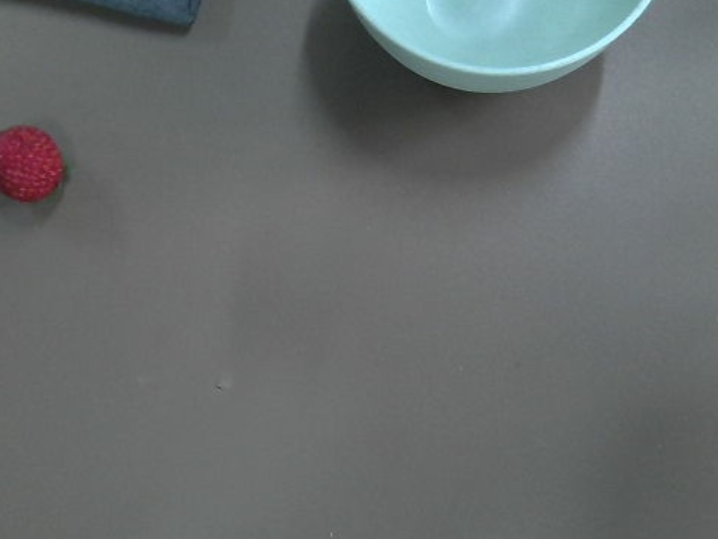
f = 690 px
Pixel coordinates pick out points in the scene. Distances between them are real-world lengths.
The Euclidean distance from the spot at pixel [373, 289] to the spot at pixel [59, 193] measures 0.147 metres.
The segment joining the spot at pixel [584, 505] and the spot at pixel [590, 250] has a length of 0.107 metres.
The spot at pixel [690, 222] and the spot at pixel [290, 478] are 0.204 metres apart.
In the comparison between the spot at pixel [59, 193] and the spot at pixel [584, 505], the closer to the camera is the spot at pixel [584, 505].
